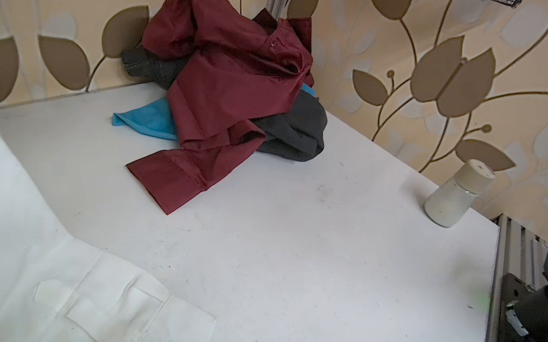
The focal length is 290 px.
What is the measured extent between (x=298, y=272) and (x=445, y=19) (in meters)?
0.580

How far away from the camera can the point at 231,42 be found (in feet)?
1.834

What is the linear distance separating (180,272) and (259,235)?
0.122 metres

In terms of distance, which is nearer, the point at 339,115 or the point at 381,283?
the point at 381,283

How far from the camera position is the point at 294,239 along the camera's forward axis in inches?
16.57

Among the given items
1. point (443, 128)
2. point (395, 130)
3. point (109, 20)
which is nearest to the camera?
point (109, 20)

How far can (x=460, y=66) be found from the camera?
26.07 inches

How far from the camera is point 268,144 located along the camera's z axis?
55.1cm

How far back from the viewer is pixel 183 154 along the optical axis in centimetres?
45.9

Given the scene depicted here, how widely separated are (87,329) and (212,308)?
120mm

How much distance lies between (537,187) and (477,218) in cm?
13.1

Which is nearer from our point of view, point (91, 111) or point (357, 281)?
point (357, 281)

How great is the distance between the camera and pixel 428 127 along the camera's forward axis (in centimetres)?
72.6

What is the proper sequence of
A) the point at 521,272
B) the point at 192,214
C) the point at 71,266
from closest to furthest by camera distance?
the point at 71,266, the point at 192,214, the point at 521,272

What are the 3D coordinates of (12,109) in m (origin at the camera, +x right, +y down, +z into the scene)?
(-0.396, -0.087, 0.419)

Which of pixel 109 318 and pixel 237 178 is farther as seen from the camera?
pixel 237 178

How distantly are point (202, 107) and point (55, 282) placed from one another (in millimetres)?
340

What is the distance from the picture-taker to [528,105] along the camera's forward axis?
62.1 cm

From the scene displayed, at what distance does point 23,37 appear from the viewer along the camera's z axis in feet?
1.375

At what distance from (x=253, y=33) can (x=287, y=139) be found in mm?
190

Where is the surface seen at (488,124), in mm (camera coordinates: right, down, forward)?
(441, -85, 664)

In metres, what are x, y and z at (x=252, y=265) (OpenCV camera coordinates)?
(-0.029, 0.113, 0.364)

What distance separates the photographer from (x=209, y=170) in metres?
0.449
